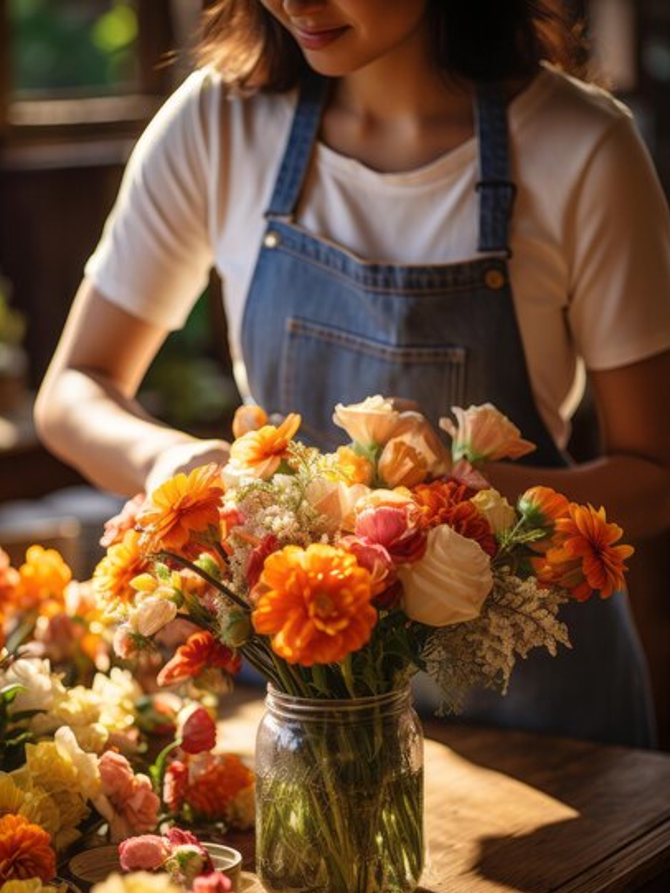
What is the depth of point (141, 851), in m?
1.47
